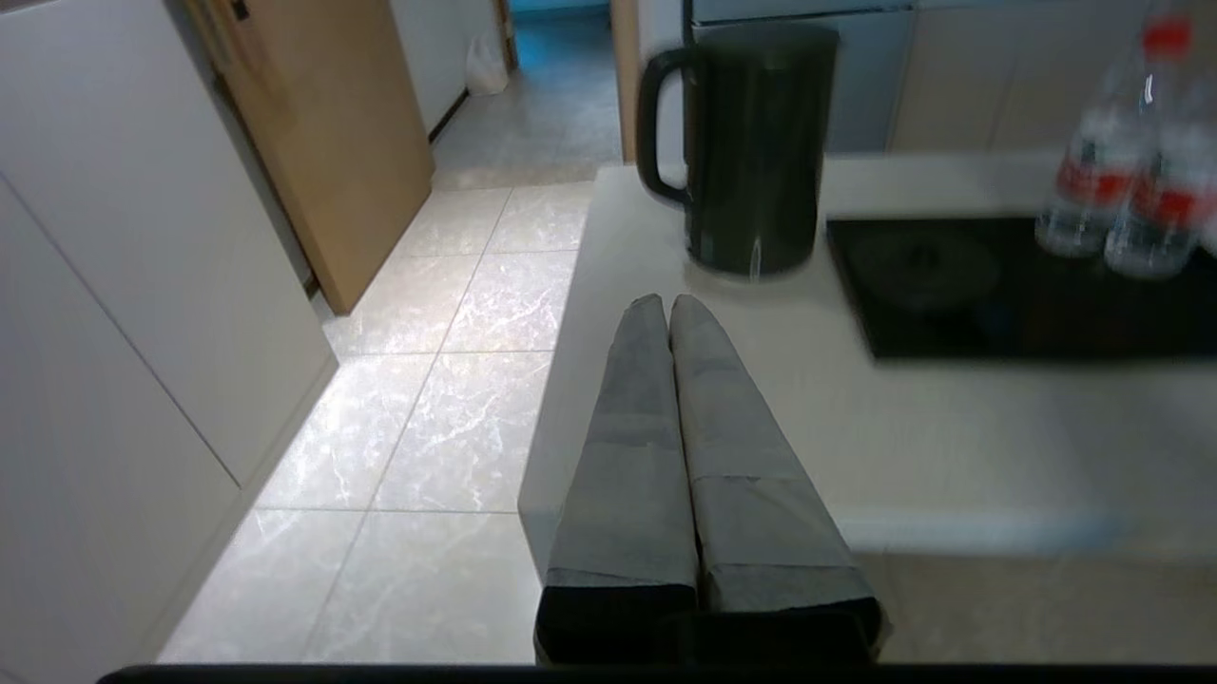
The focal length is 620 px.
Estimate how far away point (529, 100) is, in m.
4.249
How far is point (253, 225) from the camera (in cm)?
159.7
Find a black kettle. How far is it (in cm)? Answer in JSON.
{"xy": [758, 67], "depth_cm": 53.0}
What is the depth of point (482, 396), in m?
1.827
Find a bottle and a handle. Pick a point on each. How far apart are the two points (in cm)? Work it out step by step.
Bottle: pixel (1113, 139), depth: about 57.4 cm
Handle: pixel (673, 60), depth: about 55.3 cm
Difference across the image: about 42.3 cm
Depth difference = 57.4 - 55.3 = 2.1 cm
Distance = sqrt(difference across the image^2 + depth difference^2) = sqrt(42.3^2 + 2.1^2) = 42.4 cm
